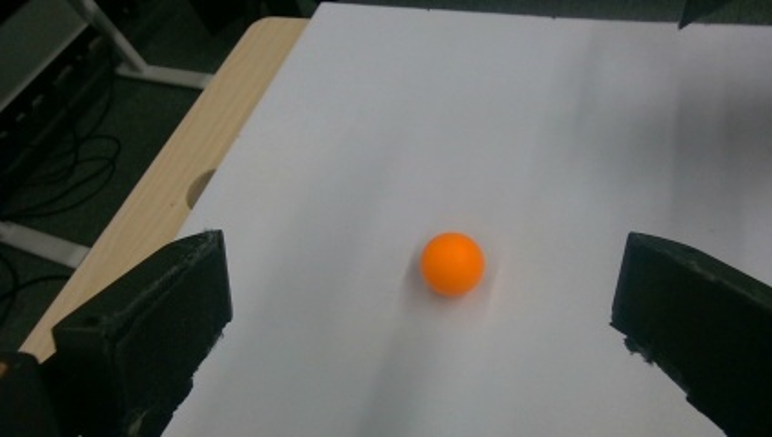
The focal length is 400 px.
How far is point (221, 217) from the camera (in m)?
0.328
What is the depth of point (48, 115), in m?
1.531
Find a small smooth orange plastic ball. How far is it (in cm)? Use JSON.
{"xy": [452, 257], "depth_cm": 23.9}
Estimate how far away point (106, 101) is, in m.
1.518
